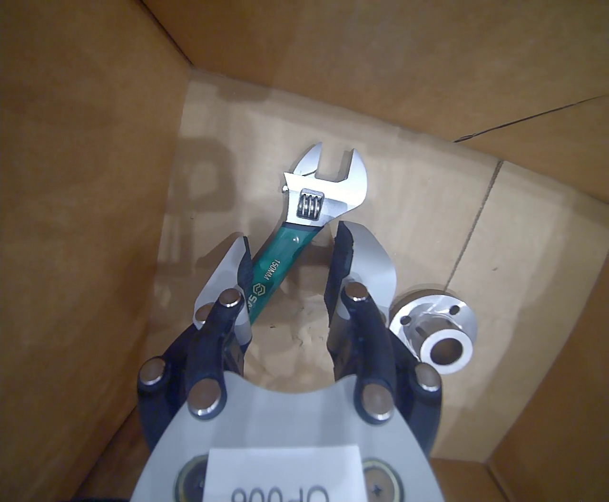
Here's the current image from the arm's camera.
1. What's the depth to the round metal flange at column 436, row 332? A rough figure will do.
Maybe 12 centimetres.
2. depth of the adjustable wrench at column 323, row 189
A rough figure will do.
It's about 12 centimetres away.
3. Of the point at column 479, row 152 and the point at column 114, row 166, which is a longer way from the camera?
Probably the point at column 479, row 152.
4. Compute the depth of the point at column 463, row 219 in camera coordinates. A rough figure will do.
About 13 centimetres.
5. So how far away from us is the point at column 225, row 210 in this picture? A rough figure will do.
13 centimetres from the camera.
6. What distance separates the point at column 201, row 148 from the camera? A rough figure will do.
Maybe 12 centimetres.
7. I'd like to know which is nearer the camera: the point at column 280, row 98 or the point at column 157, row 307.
The point at column 280, row 98, it seems.
